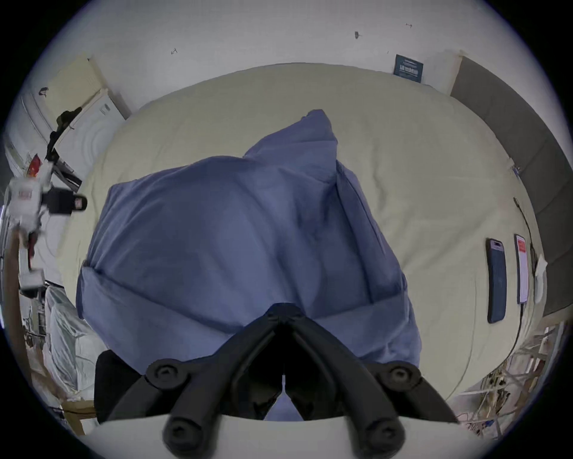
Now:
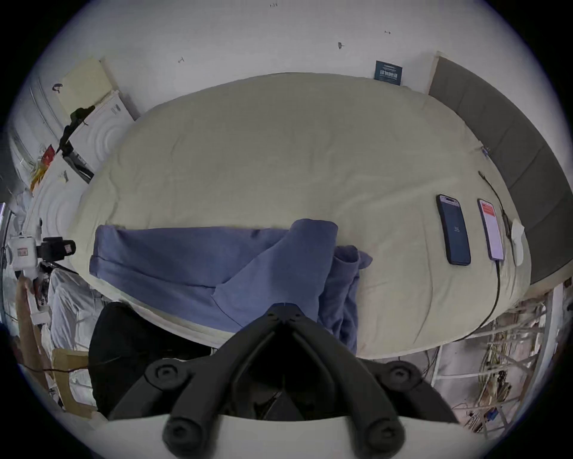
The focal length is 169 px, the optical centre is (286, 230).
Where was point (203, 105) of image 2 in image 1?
[197, 100]
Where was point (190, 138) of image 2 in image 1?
[177, 144]
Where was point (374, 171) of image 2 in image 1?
[431, 209]
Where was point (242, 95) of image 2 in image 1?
[245, 86]
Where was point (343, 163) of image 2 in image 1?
[395, 196]
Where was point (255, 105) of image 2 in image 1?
[262, 99]
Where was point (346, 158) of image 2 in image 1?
[397, 188]
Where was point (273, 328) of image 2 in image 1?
on the gripper
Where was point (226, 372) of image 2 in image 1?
on the gripper
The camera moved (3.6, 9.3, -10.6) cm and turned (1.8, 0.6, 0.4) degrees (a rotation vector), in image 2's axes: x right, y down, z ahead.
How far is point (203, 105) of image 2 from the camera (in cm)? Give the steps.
Same point in image 1: (197, 100)
Lens distortion: too large to triangulate
Depth ≈ 55.0 cm
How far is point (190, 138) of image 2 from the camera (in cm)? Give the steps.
Same point in image 1: (177, 144)
Lens distortion: too large to triangulate
Depth ≈ 42.2 cm
